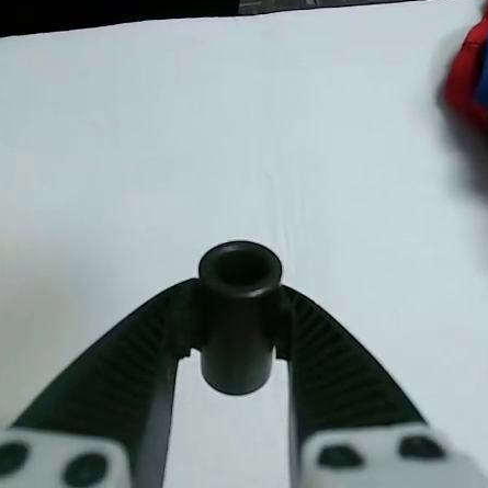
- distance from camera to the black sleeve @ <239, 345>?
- 0.114 metres
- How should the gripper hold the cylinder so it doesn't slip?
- Squeeze its sides evenly with both fingers.
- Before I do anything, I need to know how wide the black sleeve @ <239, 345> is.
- 0.020 metres
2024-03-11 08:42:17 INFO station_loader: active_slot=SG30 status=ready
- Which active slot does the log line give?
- SG30
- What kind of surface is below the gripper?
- A plain white surface.
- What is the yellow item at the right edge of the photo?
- It's red and blue, not yellow; unclear what it is.
